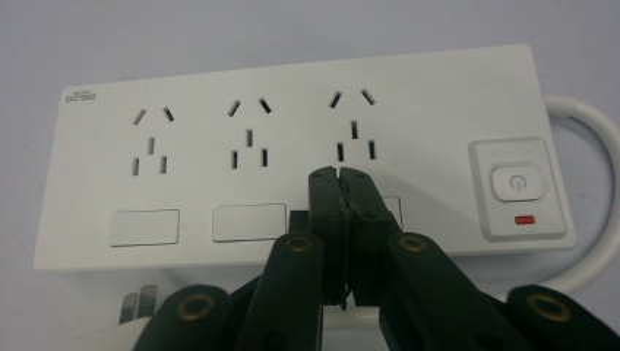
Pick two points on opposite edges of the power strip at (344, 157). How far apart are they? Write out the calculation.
Physical span ≈ 21.3 cm
Opposite edges: (48, 174), (555, 146)
Span in pixels = √((555 − 48)² + (174 − 146)²) = 508 px
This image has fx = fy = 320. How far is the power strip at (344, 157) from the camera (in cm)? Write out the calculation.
Distance = focal length × physical span / span in pixels = 320 × 21.3 / 508 = 13.4 cm
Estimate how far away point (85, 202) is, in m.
0.136
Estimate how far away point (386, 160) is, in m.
0.127
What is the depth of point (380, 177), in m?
0.126
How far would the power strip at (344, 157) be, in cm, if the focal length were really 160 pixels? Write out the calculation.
Distance = focal length × physical span / span in pixels = 160 × 21.3 / 508 = 6.7 cm
